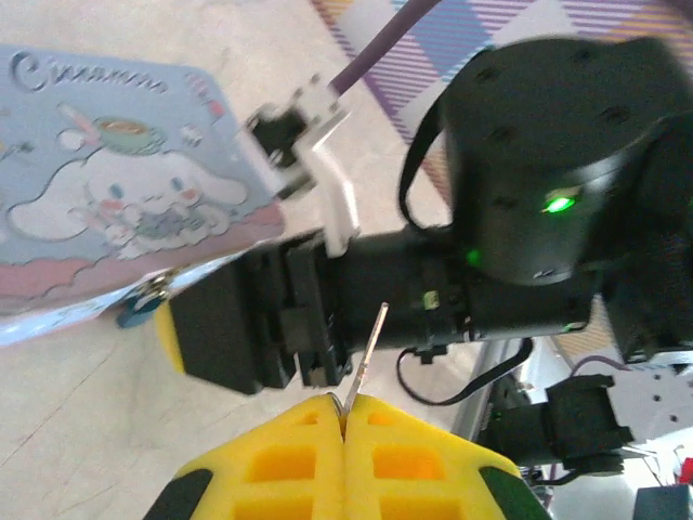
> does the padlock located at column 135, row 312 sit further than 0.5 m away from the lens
nope
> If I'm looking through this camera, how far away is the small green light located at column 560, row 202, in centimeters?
Estimated at 11.1 cm.
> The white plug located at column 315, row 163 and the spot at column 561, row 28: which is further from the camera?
I'd go with the spot at column 561, row 28.
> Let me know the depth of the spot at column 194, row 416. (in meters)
0.269 m or so.
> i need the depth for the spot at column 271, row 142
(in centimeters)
Estimated at 18.3 cm.
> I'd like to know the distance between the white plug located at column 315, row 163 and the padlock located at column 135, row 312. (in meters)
Roughly 0.145 m.
